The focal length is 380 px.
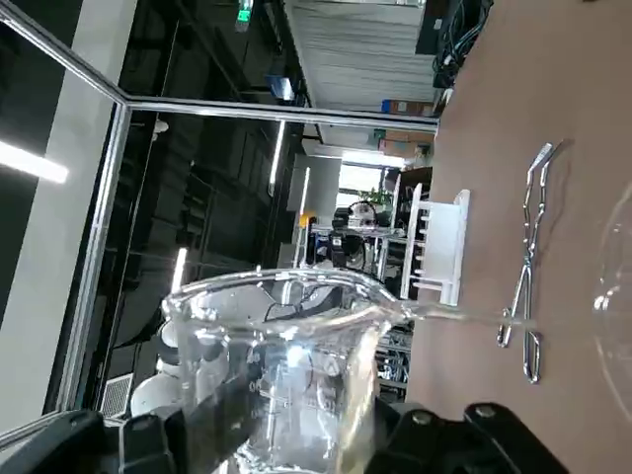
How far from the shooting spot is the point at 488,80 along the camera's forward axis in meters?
0.688

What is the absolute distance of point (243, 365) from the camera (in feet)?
0.391

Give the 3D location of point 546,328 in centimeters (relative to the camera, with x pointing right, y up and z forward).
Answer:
(21.2, -8.3, 35.0)

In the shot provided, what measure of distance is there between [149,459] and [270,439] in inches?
1.46

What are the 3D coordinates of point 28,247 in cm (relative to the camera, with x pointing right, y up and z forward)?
(-180.6, -5.4, 236.9)

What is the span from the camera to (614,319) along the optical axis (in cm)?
25.8

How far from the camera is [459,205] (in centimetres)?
72.6

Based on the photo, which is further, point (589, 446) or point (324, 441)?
point (589, 446)

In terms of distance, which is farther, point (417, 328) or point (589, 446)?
point (417, 328)

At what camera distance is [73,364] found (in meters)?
1.313

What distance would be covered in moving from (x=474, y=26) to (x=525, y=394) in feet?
2.643

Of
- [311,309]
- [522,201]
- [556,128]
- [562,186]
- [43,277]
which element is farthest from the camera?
[43,277]

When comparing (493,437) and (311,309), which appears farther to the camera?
(311,309)

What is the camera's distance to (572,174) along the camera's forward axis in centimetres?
34.2

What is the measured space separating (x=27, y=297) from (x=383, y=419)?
9.525 ft

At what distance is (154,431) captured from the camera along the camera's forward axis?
10.9 cm

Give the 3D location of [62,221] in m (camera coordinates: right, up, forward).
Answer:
(-1.653, 0.111, 2.464)

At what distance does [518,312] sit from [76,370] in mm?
1452

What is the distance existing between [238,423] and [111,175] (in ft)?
4.800

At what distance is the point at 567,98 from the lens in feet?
1.219

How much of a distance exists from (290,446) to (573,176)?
1.131 ft

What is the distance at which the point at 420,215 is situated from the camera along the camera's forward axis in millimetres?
773

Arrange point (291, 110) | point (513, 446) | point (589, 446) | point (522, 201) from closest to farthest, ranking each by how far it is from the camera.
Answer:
point (513, 446), point (589, 446), point (522, 201), point (291, 110)
